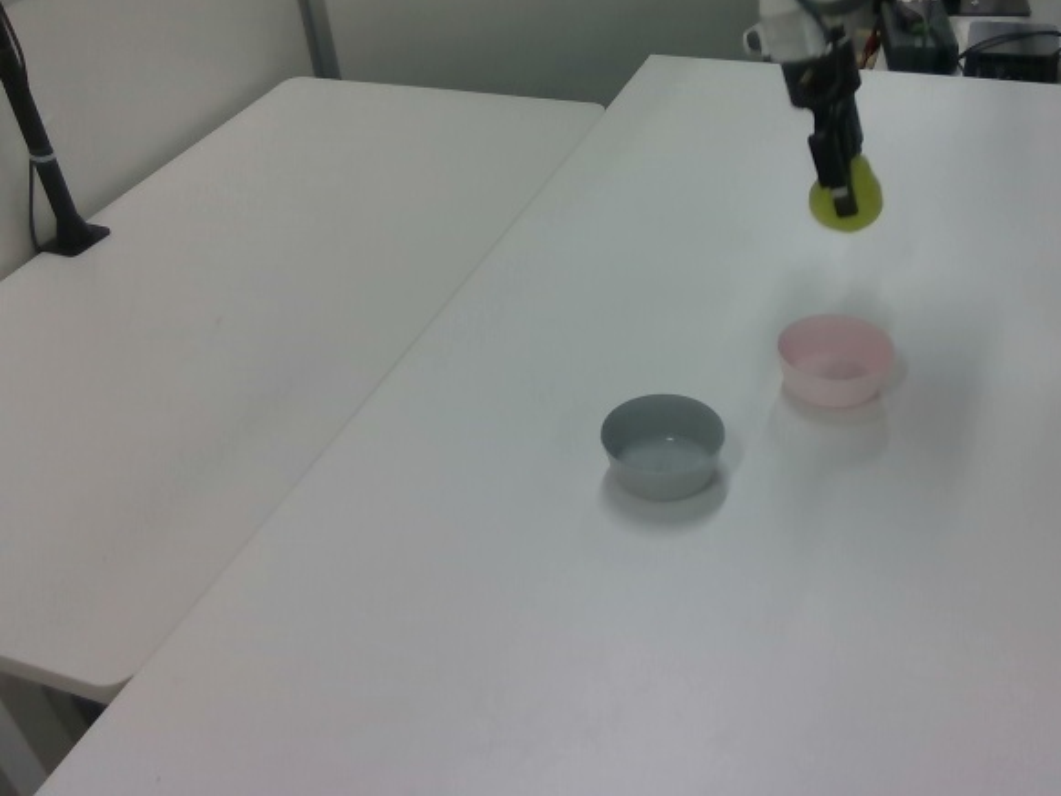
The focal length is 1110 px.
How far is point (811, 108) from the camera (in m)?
1.139
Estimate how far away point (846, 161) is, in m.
1.154
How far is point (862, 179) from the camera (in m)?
1.235
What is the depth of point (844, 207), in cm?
117.5
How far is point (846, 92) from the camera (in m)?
1.127
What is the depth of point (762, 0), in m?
1.108
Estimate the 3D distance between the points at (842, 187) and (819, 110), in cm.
8.4
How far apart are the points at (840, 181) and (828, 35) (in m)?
0.146
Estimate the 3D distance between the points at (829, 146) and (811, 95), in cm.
5.7
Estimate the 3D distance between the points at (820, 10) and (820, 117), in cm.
16.2
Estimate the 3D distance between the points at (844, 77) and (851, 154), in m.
0.079
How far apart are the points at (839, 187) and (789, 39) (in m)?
0.162
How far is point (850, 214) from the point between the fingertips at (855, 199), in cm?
3.9
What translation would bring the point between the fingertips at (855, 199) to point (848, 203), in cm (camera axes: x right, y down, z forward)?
-1.9, 1.0, -4.5
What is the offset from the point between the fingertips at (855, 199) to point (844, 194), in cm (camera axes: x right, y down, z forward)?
-2.3, 0.1, -4.6
